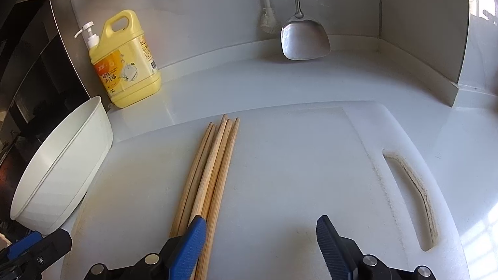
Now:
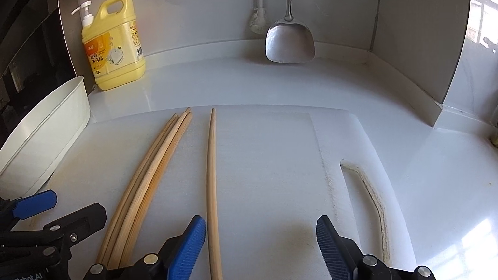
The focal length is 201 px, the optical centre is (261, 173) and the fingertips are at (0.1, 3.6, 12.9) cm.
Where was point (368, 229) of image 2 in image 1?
[416, 211]
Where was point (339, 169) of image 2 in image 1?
[382, 158]
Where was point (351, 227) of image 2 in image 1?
[402, 211]
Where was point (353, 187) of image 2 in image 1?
[397, 174]
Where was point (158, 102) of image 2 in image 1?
[180, 113]
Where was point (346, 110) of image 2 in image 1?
[373, 100]
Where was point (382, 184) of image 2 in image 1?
[421, 168]
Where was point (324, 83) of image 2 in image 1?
[345, 75]
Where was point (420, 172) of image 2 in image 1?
[448, 152]
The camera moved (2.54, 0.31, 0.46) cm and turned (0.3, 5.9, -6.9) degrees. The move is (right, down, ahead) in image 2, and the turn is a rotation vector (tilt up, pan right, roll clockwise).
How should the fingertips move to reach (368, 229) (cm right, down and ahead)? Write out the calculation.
In image 1: (416, 211)
Lens distortion: too large to triangulate
Depth by eye ≈ 12.3 cm
Right of the camera ≈ 7.5 cm
Down from the camera ≈ 3.9 cm
Offset = (right, down, depth) - fingertips = (7.5, 3.9, 12.3) - (0.1, 3.6, 12.9) = (7.4, 0.3, -0.6) cm
Between the fingers? no
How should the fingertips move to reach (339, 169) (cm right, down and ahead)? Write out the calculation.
In image 1: (382, 158)
Lens distortion: too large to triangulate
Depth by eye ≈ 15.7 cm
Right of the camera ≈ 6.4 cm
Down from the camera ≈ -0.4 cm
Offset = (right, down, depth) - fingertips = (6.4, -0.4, 15.7) - (0.1, 3.6, 12.9) = (6.3, -4.0, 2.8) cm
Between the fingers? no
